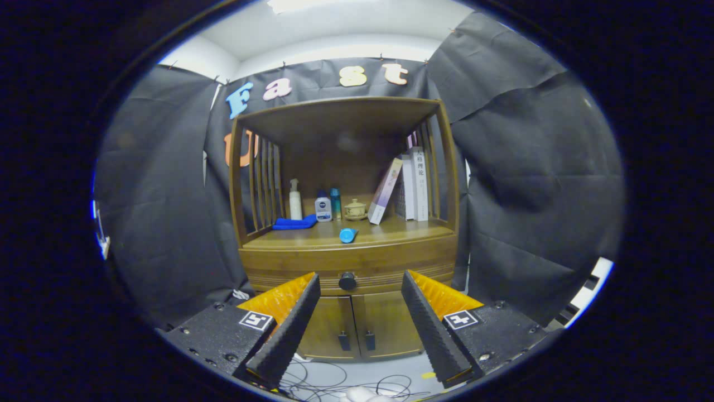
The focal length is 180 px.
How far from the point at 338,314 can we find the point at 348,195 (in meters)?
0.506

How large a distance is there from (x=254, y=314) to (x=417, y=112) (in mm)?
587

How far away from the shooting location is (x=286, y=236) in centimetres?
47.3

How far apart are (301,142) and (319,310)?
682 mm

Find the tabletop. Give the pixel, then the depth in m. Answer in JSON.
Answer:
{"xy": [390, 229], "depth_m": 0.497}

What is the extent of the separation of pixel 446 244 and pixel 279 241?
41.8 cm

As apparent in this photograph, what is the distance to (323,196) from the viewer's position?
67.8 cm

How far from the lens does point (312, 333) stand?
0.370 metres

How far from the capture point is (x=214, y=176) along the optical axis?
2.937 feet

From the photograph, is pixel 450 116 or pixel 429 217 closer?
pixel 429 217

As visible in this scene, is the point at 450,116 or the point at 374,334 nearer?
the point at 374,334

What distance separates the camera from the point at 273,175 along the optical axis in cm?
60.7

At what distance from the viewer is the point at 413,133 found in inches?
25.48

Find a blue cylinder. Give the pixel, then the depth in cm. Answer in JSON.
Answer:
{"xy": [348, 235], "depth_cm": 40.2}

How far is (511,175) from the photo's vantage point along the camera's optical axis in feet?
2.102

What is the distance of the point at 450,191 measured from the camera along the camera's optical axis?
40.8 cm

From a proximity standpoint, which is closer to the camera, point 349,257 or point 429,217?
point 349,257

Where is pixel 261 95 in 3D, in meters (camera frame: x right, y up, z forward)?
(-0.786, 0.969, 0.970)

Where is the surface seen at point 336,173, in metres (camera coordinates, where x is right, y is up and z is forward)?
(-0.103, 0.140, 0.718)
